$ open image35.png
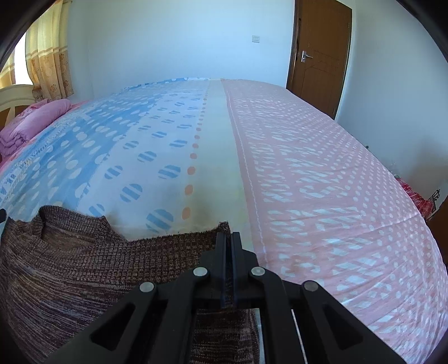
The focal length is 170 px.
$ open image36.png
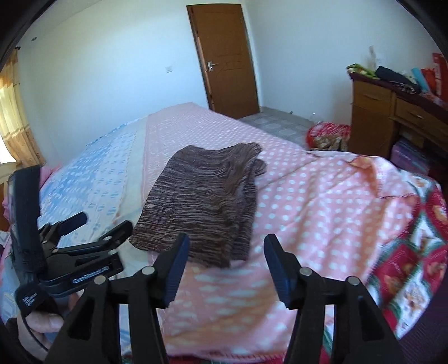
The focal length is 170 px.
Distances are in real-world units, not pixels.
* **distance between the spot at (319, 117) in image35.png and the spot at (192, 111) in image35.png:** 39.2 centimeters
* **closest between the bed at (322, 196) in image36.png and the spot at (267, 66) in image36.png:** The bed at (322, 196) in image36.png
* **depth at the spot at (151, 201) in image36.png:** 27.8 centimeters
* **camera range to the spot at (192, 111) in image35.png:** 39.6 centimeters
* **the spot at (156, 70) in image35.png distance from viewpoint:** 148.9 centimeters
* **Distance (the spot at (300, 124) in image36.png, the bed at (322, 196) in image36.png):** 220.6 centimeters
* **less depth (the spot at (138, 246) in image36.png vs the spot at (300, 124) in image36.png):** The spot at (138, 246) in image36.png
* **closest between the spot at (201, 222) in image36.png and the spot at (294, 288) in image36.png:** The spot at (294, 288) in image36.png
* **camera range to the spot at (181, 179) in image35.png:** 20.8 centimeters
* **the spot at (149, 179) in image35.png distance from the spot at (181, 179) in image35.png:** 4.5 centimeters
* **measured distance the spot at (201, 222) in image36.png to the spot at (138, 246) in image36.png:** 12.2 centimeters
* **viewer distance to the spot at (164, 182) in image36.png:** 30.1 centimeters
